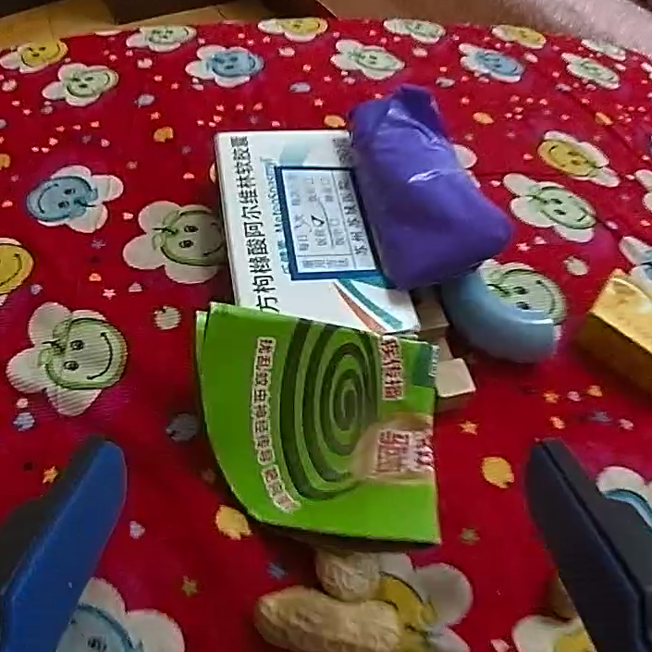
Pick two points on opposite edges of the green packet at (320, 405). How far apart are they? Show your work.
Real span ~ 4.9 cm
Edges: (306, 530), (330, 324)
Apparent span = sqrt((330 - 306)**2 + (530 - 324)**2) = 207 px
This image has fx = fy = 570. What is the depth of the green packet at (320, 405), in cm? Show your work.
Depth = focal length * real span / apparent span = 570 * 4.9 / 207 = 13.5 cm
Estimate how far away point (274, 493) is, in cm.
12.5
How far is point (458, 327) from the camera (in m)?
0.168
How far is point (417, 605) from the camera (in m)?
0.121
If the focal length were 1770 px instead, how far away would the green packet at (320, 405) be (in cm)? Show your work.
Depth = focal length * real span / apparent span = 1770 * 4.9 / 207 = 41.9 cm
